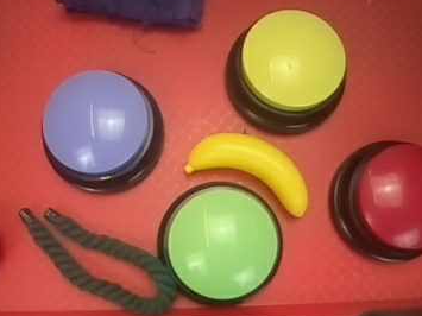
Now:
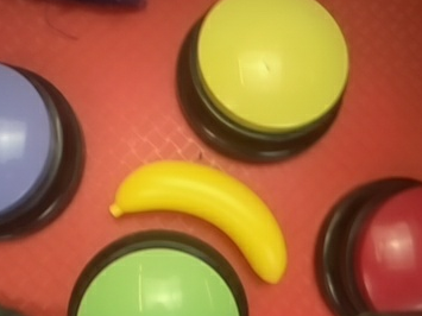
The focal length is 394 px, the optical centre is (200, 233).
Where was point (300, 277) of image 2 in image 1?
[318, 214]
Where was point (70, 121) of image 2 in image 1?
[156, 110]
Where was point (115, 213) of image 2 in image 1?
[189, 170]
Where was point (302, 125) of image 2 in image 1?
[315, 105]
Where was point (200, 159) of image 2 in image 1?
[244, 133]
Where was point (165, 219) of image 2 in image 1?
[221, 175]
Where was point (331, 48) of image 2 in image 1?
[333, 51]
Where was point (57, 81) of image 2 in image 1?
[143, 83]
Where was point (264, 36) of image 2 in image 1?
[287, 45]
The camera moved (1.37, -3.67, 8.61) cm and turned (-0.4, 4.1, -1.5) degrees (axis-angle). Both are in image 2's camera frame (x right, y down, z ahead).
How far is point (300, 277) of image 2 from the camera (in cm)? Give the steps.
Match in image 1: (318, 214)
Lens distortion: small
With the camera's turn undone = (318, 214) rotated by (0.4, -4.1, 1.5) degrees = (288, 214)
Disparity in y = 214 − 277 = -63 px
Pixels from centre = 214 − 233 = -19 px
Depth = (focal length × move down − pixels from centre × move ahead) ÷ disparity = (394 × (-3.67) − (-19) × 8.61) ÷ (-63) = (-1445.98 − (-163.59)) ÷ (-63) = -1282.39 ÷ (-63) = 20.4 cm
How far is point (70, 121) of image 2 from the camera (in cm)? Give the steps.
Match in image 1: (156, 110)
Lens distortion: small
With the camera's turn undone = (156, 110) rotated by (0.4, -4.1, 1.5) degrees = (130, 104)
Disparity in x = 130 − 70 = 60 px
Pixels from centre = 130 − 200 = -70 px
Depth = (focal length × move right − pixels from centre × move ahead) ÷ disparity = (394 × 1.37 − (-70) × 8.61) ÷ 60 = (539.78 − (-602.7)) ÷ 60 = 1142.48 ÷ 60 = 19.0 cm
